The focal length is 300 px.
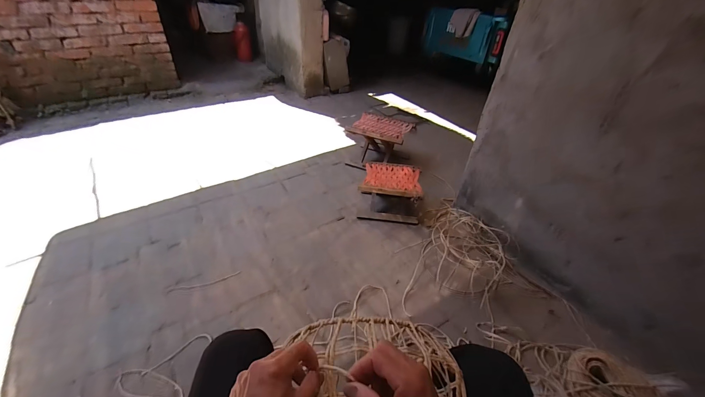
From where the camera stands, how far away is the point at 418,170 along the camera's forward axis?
142.7 cm

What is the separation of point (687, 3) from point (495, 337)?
98.2 cm

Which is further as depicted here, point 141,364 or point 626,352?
point 626,352

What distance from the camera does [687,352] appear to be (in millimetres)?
1066

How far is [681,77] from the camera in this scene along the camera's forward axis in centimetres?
73.1

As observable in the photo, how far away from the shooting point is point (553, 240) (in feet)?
3.688

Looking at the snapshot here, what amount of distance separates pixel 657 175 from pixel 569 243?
1.132 ft

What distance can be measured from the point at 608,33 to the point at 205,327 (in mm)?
1446

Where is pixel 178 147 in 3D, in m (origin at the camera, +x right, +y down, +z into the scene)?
(-1.107, -0.327, 1.905)

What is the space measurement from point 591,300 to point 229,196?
1.585 m

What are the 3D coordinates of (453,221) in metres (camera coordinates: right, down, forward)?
(0.482, 0.109, 1.437)

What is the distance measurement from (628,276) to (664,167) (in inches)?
14.38

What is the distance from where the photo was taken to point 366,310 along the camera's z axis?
41.38 inches

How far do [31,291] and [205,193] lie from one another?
69.6 cm

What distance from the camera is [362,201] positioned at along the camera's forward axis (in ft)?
4.888

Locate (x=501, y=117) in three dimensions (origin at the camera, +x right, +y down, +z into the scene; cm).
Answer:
(55.8, -30.4, 112.4)

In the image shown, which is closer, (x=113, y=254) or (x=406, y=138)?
(x=113, y=254)

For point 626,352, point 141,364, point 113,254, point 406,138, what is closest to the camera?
point 141,364

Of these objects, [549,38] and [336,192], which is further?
[336,192]

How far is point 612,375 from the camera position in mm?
835

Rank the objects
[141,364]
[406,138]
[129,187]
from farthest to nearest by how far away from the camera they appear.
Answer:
[406,138]
[129,187]
[141,364]

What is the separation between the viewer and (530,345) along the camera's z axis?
38.90 inches

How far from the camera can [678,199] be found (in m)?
0.859
